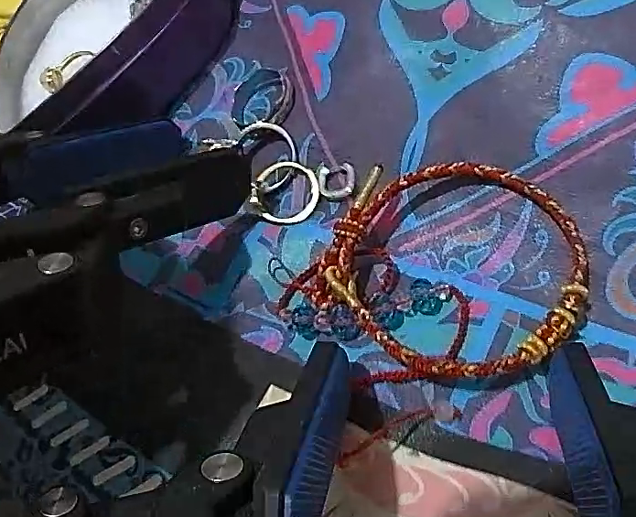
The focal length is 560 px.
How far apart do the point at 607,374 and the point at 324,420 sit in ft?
0.215

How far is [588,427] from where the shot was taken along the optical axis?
0.085 metres

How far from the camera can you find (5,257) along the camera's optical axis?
0.098 metres

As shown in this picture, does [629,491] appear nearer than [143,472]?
Yes

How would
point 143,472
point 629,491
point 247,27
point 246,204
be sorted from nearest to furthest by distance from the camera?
point 629,491 < point 143,472 < point 246,204 < point 247,27

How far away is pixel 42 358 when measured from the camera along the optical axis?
0.312 ft

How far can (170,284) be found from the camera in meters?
0.161

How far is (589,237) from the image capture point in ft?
0.408

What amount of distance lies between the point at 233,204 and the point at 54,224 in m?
0.056

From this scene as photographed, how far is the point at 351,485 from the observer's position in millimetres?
118

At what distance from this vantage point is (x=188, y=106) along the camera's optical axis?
0.189 metres

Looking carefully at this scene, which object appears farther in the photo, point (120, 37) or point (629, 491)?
point (120, 37)

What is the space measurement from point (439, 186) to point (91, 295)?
0.295ft

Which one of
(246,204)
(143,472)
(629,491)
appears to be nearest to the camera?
(629,491)

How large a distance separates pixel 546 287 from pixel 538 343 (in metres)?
0.017

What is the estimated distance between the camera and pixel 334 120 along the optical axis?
0.159 meters

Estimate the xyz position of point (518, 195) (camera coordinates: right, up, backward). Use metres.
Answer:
(0.050, 0.016, -0.134)

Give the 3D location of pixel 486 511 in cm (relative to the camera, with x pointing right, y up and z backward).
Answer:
(3.2, -5.3, -10.5)

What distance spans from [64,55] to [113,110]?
4.4 cm

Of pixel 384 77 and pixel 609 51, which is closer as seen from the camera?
pixel 609 51

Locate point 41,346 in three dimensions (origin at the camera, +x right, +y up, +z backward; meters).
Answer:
(-0.051, -0.016, -0.094)

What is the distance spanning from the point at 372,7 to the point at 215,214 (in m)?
0.077

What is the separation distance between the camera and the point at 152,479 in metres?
0.134
